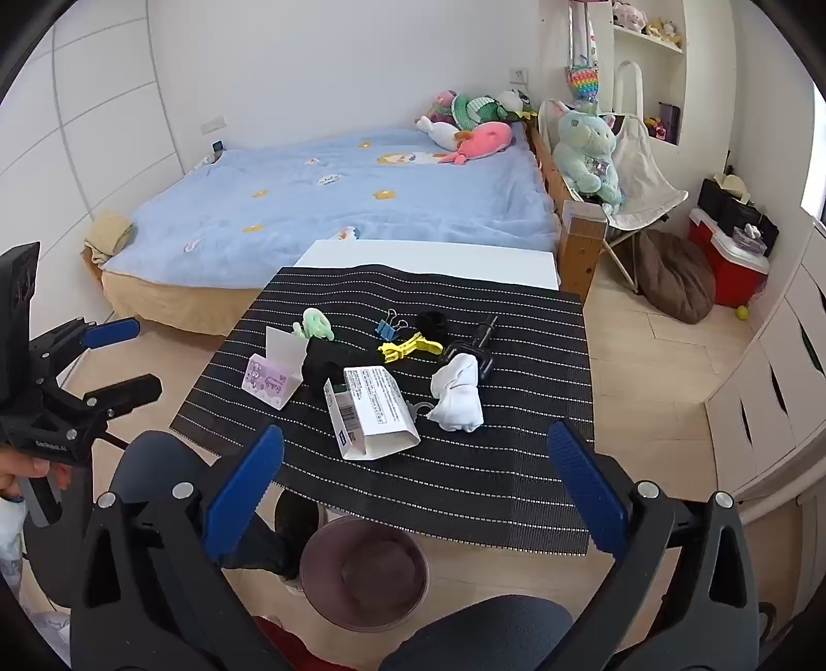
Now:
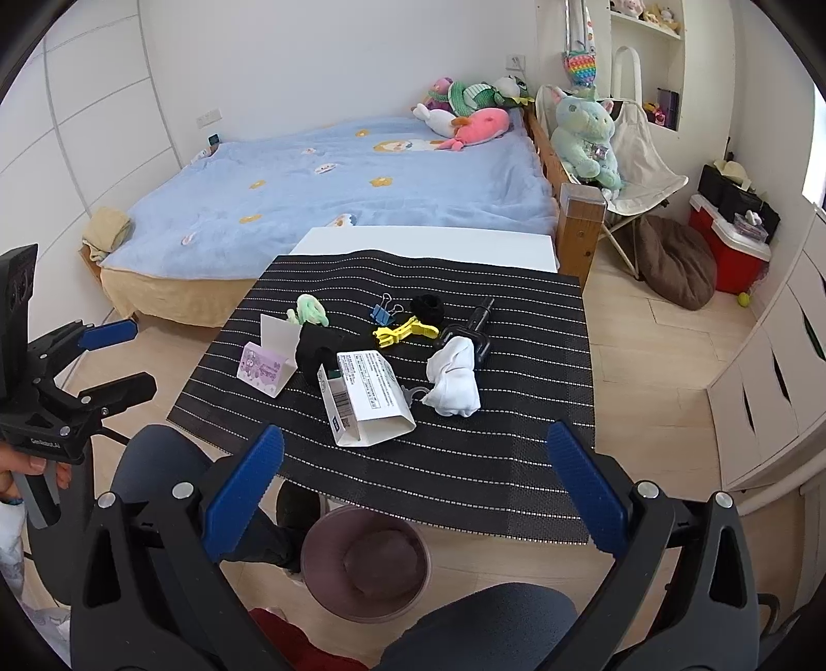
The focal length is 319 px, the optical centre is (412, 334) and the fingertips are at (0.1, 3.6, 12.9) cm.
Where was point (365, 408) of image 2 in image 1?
[372, 422]
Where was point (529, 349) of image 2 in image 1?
[531, 366]
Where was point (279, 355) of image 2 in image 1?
[284, 368]
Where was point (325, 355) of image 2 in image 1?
[332, 369]
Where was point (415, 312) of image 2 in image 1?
[419, 328]
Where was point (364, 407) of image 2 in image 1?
[371, 421]
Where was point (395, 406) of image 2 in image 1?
[400, 421]
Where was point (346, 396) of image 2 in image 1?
[352, 410]
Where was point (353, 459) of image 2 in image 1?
[359, 472]
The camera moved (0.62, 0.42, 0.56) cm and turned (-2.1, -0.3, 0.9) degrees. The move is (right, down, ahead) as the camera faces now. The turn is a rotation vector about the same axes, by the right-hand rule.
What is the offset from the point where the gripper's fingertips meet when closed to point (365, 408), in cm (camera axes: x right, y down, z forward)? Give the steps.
Same point in image 1: (372, 422)
Lens distortion: small
Corrected for the turn = (372, 422) rotated by (2.1, 0.3, -0.9) degrees = (375, 410)
Disparity in x = 375 - 365 = 10 px
Pixels from centre = 375 - 412 = -37 px
Depth = (focal length × move right - pixels from centre × move ahead) / disparity = (319 × 0.62 - (-37) × 0.56) / 10 = (197.78 - (-20.72)) / 10 = 218.5 / 10 = 21.9 cm
Right of the camera = (x - centre x) × depth / focal length = (365 - 412) × 21.9 / 319 = -3.2 cm
Down from the camera = (y - centre y) × depth / focal length = (408 - 334) × 21.9 / 319 = 5.1 cm
From the fingertips = (right, down, depth) - fingertips = (-3.2, 5.1, 21.9) - (0.1, 3.6, 12.9) = (-3.3, 1.5, 9.0) cm
If I closed now, would that point be between the fingertips? no
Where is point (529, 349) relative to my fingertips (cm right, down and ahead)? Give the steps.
Same point in image 1: (531, 366)
Lens distortion: small
Corrected for the turn = (531, 366) rotated by (2.1, 0.3, -0.9) degrees = (533, 352)
Disparity in x = 533 - 529 = 4 px, too small to triangulate
Estimated depth ≈ 29.1 cm
Right of the camera ≈ 11.2 cm
Down from the camera ≈ 1.4 cm
From the fingertips = (right, down, depth) - fingertips = (11.2, 1.4, 29.1) - (0.1, 3.6, 12.9) = (11.1, -2.2, 16.2) cm
If I closed now, would that point be between the fingertips? no
